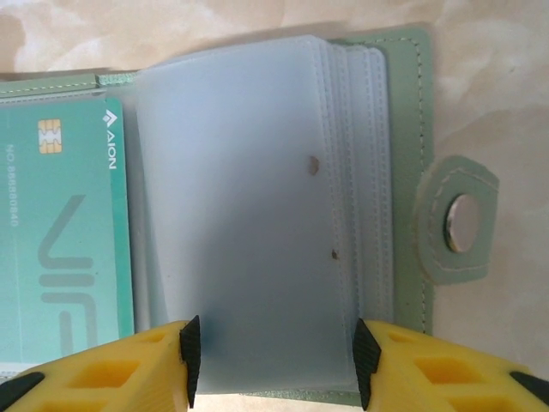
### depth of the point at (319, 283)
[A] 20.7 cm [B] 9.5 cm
B

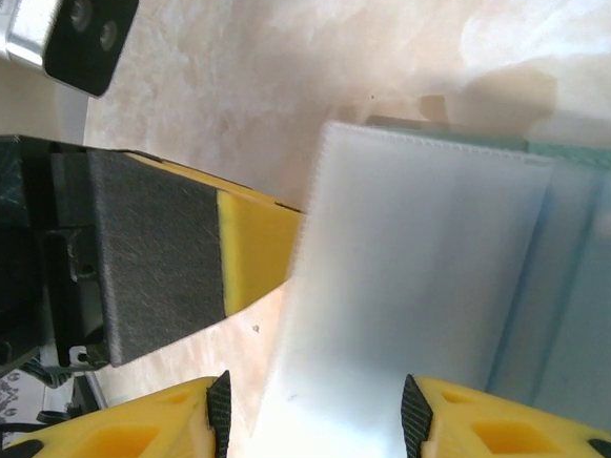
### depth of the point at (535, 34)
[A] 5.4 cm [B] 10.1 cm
B

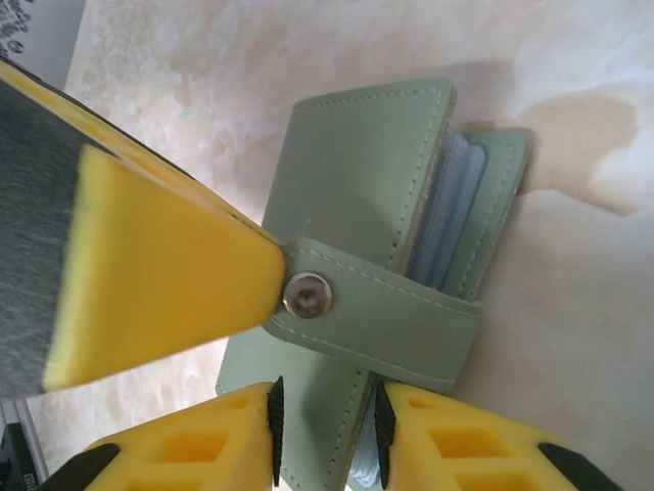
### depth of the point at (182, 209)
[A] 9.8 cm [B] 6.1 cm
B

